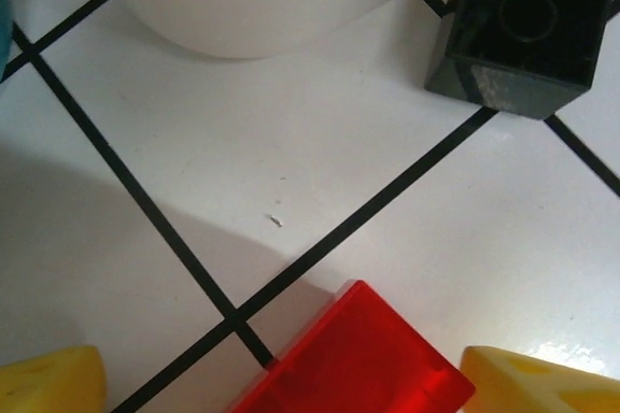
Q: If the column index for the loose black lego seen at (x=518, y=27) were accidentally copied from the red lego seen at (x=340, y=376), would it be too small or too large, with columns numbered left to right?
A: too small
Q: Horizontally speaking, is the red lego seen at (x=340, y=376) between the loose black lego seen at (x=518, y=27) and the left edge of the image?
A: yes
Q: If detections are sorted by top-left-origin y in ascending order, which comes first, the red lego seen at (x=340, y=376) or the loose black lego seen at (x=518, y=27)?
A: the loose black lego
